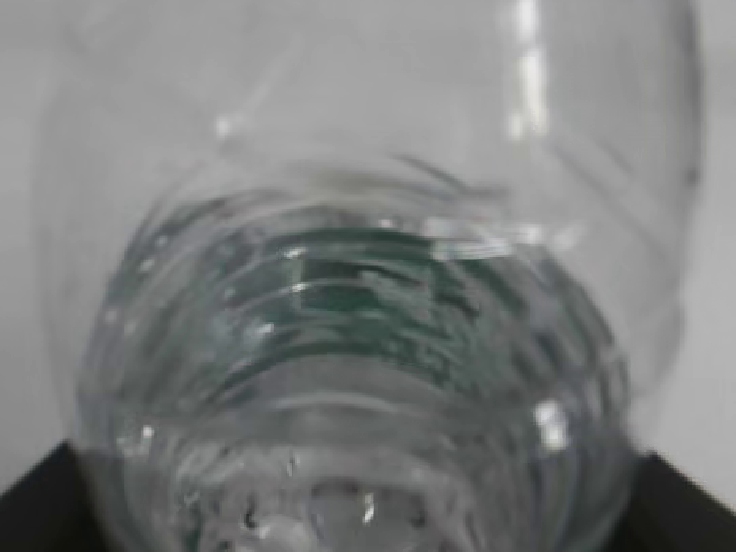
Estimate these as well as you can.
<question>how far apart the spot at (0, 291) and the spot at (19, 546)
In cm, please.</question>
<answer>roughly 14.8 cm</answer>
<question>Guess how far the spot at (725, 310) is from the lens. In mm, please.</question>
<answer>Maybe 230 mm.</answer>
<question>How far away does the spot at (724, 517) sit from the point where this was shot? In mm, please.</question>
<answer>The camera is 86 mm from the spot at (724, 517).</answer>
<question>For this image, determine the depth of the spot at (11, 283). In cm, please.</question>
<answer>I'd estimate 21.1 cm.</answer>
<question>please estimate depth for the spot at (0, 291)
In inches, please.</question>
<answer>That's 8.2 in.</answer>
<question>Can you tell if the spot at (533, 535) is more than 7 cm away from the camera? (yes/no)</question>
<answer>Yes.</answer>
